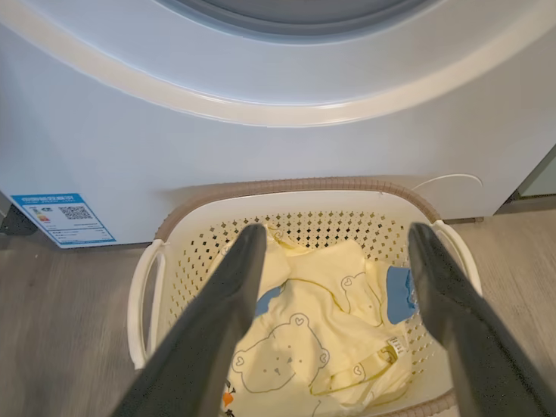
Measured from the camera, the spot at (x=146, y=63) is 29 centimeters away.
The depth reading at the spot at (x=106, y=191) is 40 centimeters.
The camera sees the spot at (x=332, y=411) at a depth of 38 centimeters.
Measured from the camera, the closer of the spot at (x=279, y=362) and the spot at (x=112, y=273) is the spot at (x=279, y=362).
